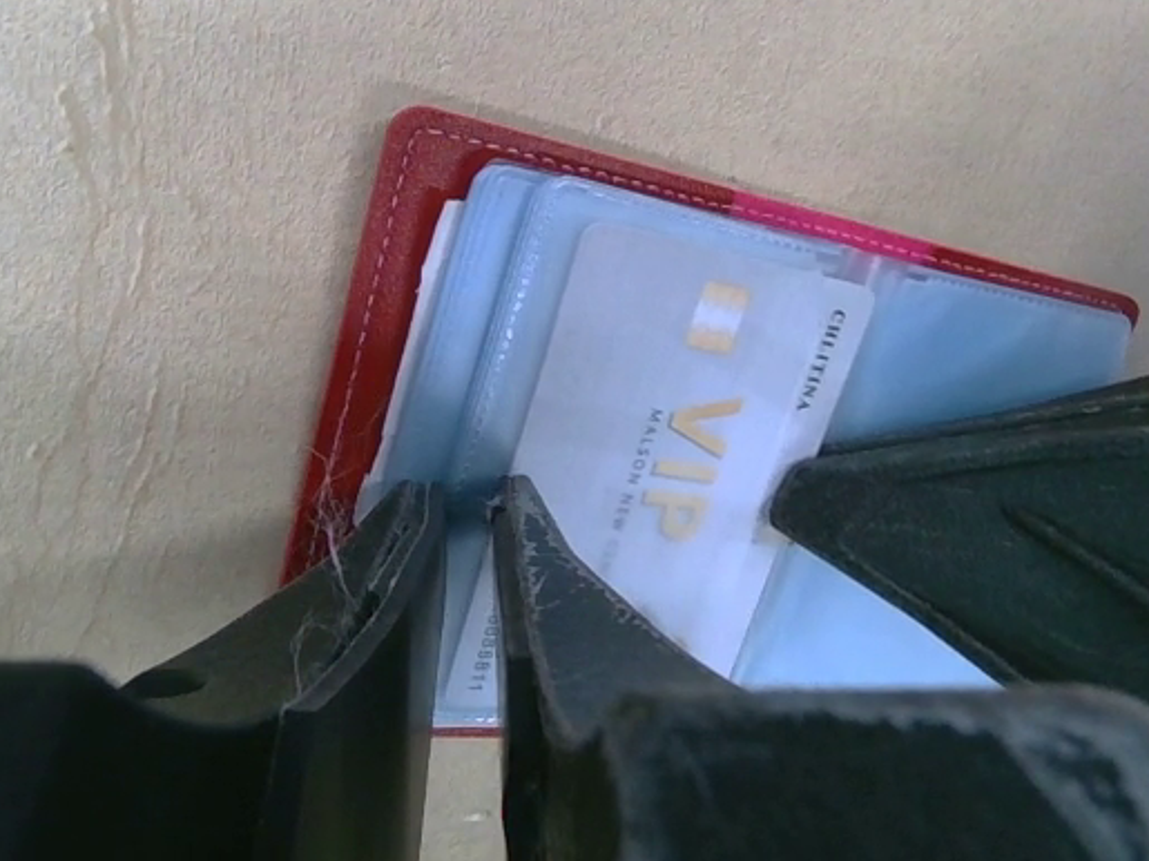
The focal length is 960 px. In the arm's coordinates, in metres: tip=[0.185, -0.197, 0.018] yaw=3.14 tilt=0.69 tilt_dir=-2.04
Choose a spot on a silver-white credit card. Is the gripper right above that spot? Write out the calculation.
Silver-white credit card: pixel (672, 398)
Spot straight below the gripper: (444, 475)
Gap right in the picture ≈ 0.037 m
Gap up in the picture ≈ 0.012 m
Picture right, in the arm's axes = (cos(yaw), sin(yaw)) = (cos(3.14), sin(3.14)) = (-1.000, 0.002)
Picture up, in the arm's axes = (-sin(yaw), cos(yaw)) = (-0.002, -1.000)
Move = gap right × picture right + gap up × picture up = 0.037 × (-1.000, 0.002) + 0.012 × (-0.002, -1.000) = (-0.037, -0.012) m
Target = tip + move = (0.185, -0.197) + (-0.037, -0.012) = (0.148, -0.209) m
Length of the move = √((-0.037)² + (-0.012)²) = 0.039 m
Lined up (within 0.02 m)? 0.039 ≥ 0.02, so no
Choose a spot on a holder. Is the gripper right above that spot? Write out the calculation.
Holder: pixel (360, 373)
Spot straight below the gripper: (444, 475)
Gap right in the picture ≈ -0.014 m
Gap up in the picture ≈ 0.019 m
Picture right, in the arm's axes = (cos(yaw), sin(yaw)) = (cos(3.14), sin(3.14)) = (-1.000, 0.002)
Picture up, in the arm's axes = (-sin(yaw), cos(yaw)) = (-0.002, -1.000)
Move = gap right × picture right + gap up × picture up = -0.014 × (-1.000, 0.002) + 0.019 × (-0.002, -1.000) = (0.014, -0.019) m
Target = tip + move = (0.185, -0.197) + (0.014, -0.019) = (0.199, -0.216) m
Length of the move = √(0.014² + (-0.019)²) = 0.024 m
Lined up (within 0.02 m)? 0.024 ≥ 0.02, so no
